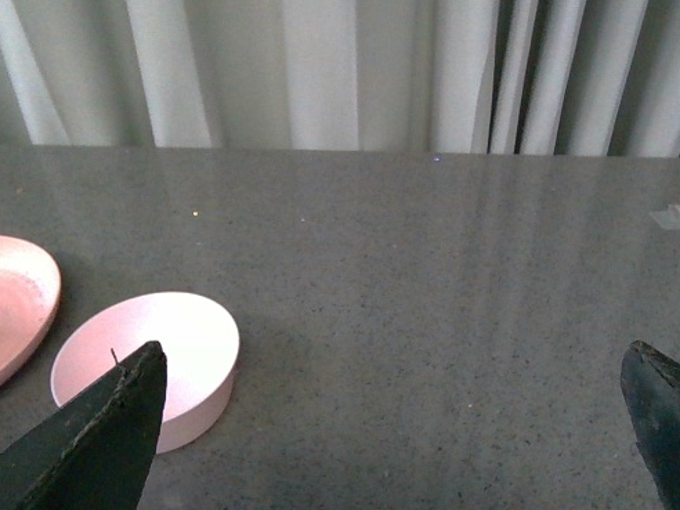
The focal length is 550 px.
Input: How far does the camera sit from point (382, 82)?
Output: 0.665 m
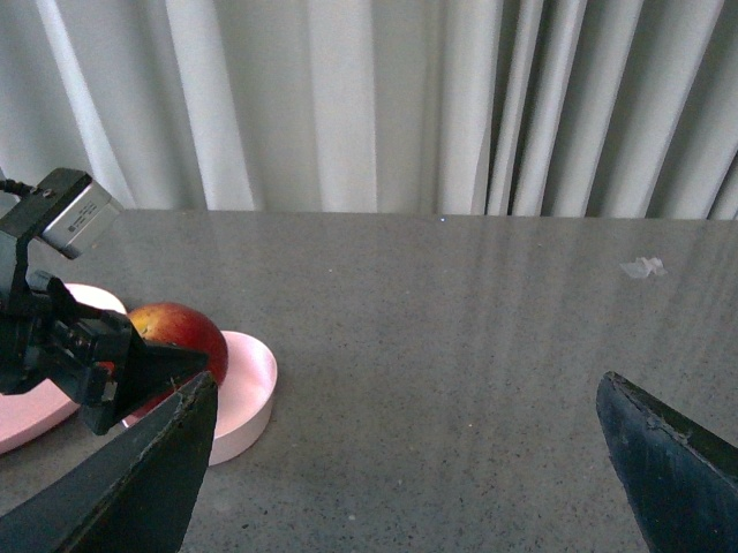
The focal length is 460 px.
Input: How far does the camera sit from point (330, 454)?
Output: 0.355 m
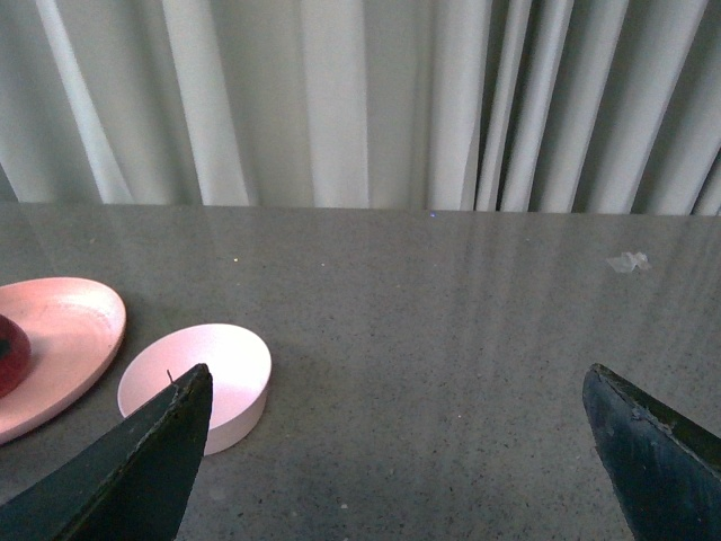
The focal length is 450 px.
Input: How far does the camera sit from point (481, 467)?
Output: 0.340 m
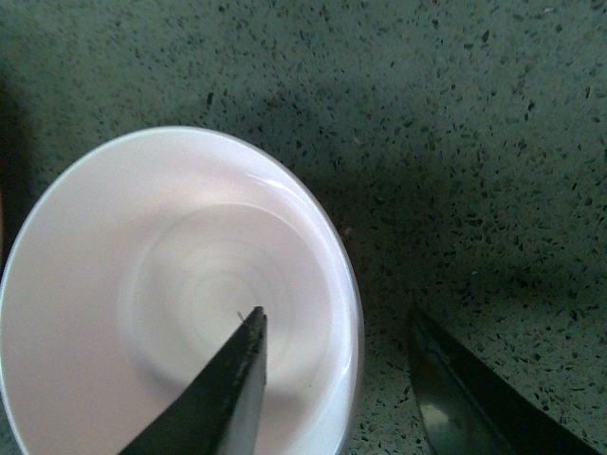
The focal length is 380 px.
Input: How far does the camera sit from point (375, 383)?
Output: 0.127 m
